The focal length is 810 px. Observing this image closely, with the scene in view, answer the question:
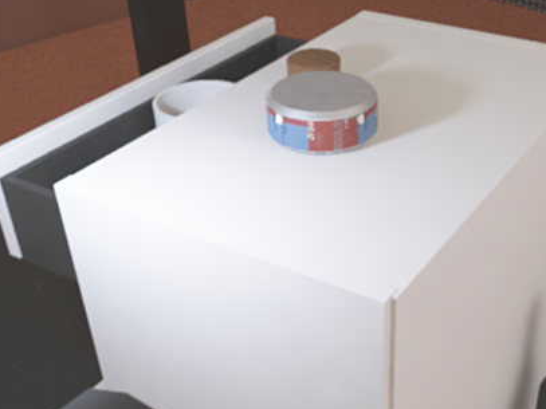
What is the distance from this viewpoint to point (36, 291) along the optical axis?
128.3cm

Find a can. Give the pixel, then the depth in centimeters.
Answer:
(322, 113), 58.2 centimeters

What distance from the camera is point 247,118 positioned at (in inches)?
26.05

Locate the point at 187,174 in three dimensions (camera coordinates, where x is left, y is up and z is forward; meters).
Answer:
(0.060, 0.021, 0.587)

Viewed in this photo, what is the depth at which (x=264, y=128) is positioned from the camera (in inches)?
25.40

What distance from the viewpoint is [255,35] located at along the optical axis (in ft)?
2.96

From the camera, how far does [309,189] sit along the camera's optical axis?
55.9 centimetres

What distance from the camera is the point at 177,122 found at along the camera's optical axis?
66.2 cm

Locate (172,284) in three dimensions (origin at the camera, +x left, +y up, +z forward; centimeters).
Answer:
(6.8, -5.5, 55.9)

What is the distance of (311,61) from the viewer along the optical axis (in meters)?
0.69

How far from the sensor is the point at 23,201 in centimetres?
67.0
